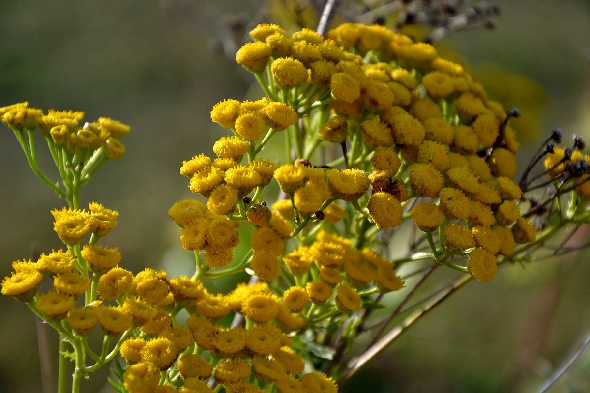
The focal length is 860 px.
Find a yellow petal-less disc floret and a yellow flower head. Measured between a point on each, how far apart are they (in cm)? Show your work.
Yellow petal-less disc floret: at (384, 210), depth: about 21.7 cm
Yellow flower head: at (187, 211), depth: about 21.8 cm
Difference across the image: about 5.0 cm
Depth difference = 21.8 - 21.7 = 0.1 cm
Distance = sqrt(difference across the image^2 + depth difference^2) = sqrt(5.0^2 + 0.1^2) = 5.0 cm
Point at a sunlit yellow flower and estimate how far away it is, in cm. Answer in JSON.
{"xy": [55, 304], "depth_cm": 20.5}
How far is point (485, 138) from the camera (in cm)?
24.2
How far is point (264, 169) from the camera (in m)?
0.22
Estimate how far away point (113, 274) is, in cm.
21.6
